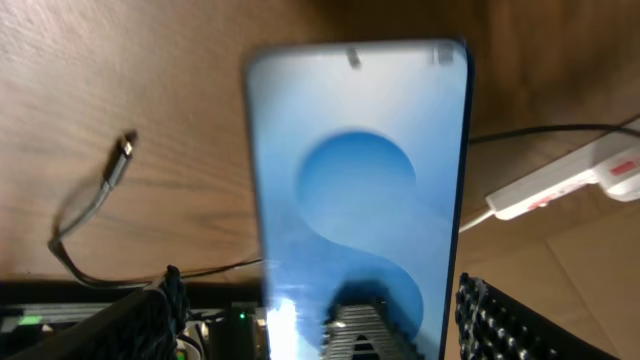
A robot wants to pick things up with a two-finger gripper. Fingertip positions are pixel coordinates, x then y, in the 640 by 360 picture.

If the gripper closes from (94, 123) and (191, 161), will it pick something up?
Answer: No

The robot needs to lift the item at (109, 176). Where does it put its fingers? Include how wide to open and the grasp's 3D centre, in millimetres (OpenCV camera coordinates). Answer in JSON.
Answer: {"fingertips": [[70, 187], [120, 198]], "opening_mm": 27, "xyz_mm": [-141, 8, 201]}

